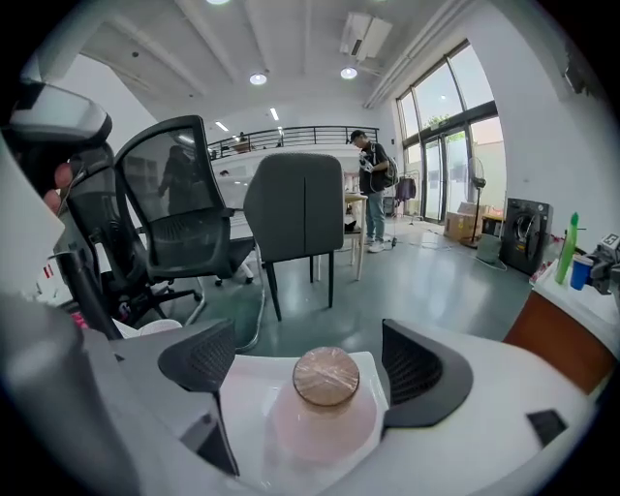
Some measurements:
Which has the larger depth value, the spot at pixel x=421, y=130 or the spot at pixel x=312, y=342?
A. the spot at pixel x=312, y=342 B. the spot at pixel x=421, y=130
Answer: B
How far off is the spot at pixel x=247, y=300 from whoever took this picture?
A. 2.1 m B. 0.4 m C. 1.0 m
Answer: C
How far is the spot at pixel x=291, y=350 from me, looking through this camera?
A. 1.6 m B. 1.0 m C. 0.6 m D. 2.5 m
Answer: C
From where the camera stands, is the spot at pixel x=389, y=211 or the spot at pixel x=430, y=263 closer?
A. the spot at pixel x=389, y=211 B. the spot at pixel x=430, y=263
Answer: B
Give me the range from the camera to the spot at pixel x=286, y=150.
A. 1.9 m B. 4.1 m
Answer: B
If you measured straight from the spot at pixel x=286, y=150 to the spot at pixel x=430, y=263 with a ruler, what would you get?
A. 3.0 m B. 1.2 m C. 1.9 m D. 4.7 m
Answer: D
